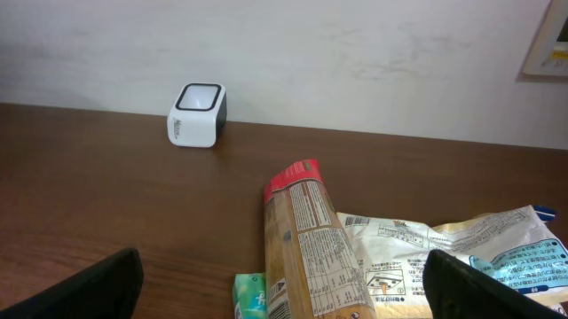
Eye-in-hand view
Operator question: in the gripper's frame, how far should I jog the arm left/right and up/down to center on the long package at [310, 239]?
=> Right by 2.5 centimeters, down by 10.0 centimeters.
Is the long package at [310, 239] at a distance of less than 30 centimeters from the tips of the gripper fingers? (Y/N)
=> Y.
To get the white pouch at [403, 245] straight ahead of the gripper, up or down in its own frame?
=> Down.
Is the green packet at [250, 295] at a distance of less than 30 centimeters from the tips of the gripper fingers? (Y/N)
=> Y.
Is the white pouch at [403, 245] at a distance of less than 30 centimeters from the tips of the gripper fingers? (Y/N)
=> Y.
